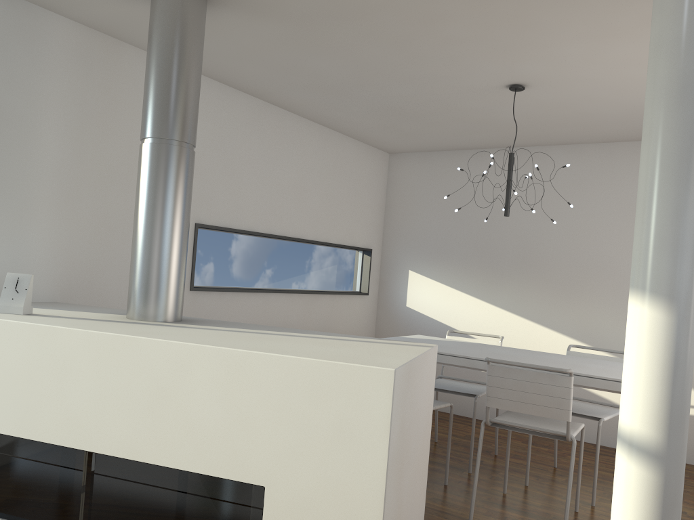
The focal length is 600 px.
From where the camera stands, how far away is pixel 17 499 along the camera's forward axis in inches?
80.6

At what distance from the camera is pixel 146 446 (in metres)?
1.87

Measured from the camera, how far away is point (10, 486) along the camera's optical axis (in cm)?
206

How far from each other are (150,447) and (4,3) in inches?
81.6

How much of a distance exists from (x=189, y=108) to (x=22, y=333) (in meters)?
1.05

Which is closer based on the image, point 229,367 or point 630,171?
point 229,367

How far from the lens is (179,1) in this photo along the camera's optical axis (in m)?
2.36

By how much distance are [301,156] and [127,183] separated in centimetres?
151

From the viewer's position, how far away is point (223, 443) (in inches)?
70.7

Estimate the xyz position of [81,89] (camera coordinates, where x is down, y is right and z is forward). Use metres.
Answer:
(-0.91, -1.30, 2.94)

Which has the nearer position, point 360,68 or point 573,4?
point 573,4

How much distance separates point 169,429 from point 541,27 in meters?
2.16

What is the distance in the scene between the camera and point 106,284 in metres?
3.13

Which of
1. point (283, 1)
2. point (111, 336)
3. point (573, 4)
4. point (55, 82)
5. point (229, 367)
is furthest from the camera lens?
point (55, 82)

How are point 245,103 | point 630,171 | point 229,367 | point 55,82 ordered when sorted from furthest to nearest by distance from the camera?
point 630,171, point 245,103, point 55,82, point 229,367

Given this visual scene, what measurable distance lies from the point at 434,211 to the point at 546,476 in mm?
2409

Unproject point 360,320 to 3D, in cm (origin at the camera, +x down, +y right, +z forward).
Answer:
(39, 12, 521)

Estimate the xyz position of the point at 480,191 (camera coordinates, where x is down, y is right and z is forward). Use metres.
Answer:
(-0.69, 1.09, 4.92)

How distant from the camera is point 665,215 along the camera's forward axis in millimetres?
1369

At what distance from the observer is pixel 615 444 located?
14.1ft

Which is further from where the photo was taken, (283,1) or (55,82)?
(55,82)

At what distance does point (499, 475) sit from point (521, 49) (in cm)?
231

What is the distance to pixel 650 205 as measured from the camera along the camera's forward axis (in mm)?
1392
